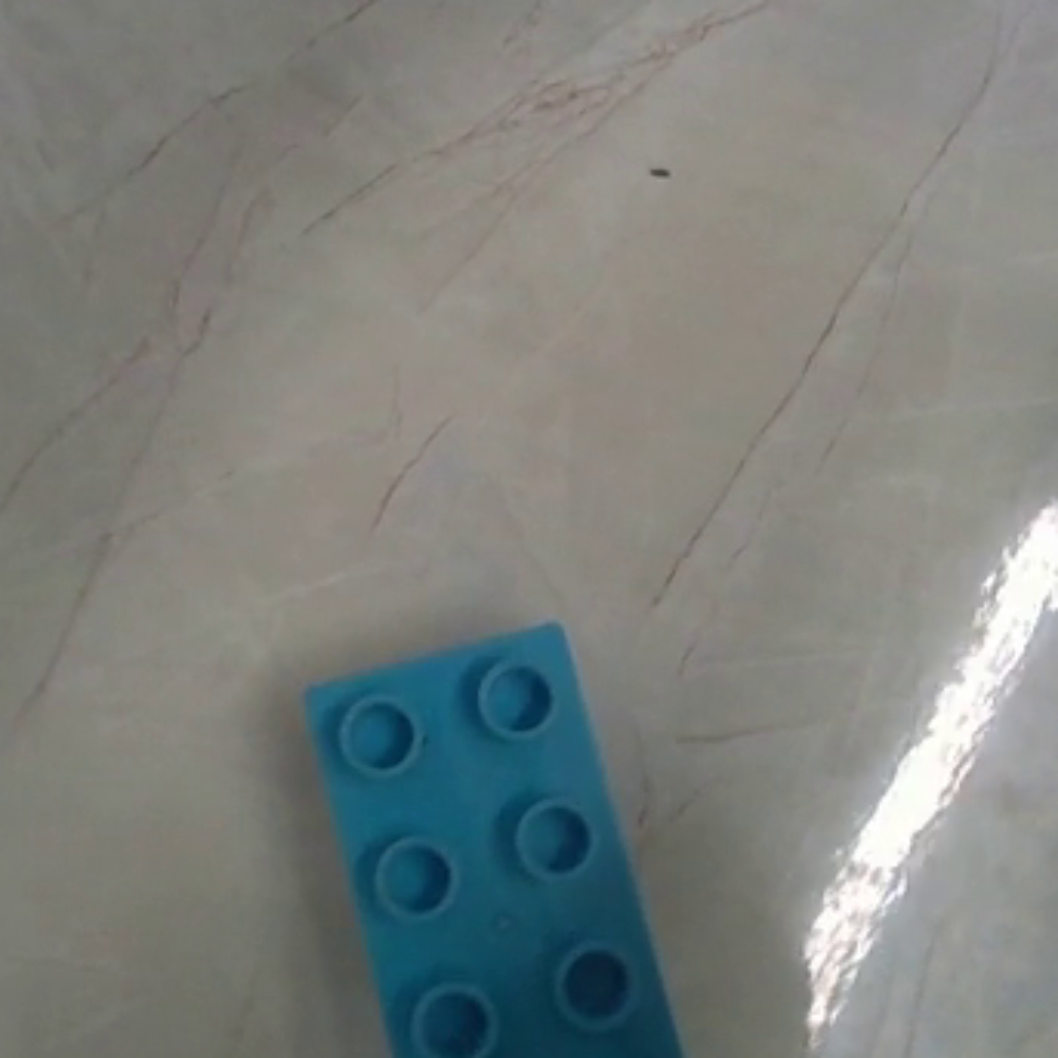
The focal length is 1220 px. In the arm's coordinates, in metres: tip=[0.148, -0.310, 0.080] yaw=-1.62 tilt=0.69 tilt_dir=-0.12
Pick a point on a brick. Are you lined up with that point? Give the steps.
Brick: at (507, 926)
Going straight down, the gripper lands at: (446, 919)
Gap right in the picture ≈ 0.007 m
Gap up in the picture ≈ -0.001 m
Picture right, in the arm's axes = (cos(yaw), sin(yaw)) = (cos(-1.62), sin(-1.62)) = (-0.049, -0.999)
Picture up, in the arm's axes = (-sin(yaw), cos(yaw)) = (0.999, -0.049)
Move = gap right * picture right + gap up * picture up = 0.007 * (-0.049, -0.999) + (-0.001) * (0.999, -0.049) = (-0.001, -0.007) m
Target = tip + move = (0.148, -0.310) + (-0.001, -0.007) = (0.147, -0.317) m
Distance to move = sqrt((-0.001)^2 + (-0.007)^2) = 0.007 m
Lined up (within 0.02 m)? 0.007 < 0.02, so yes
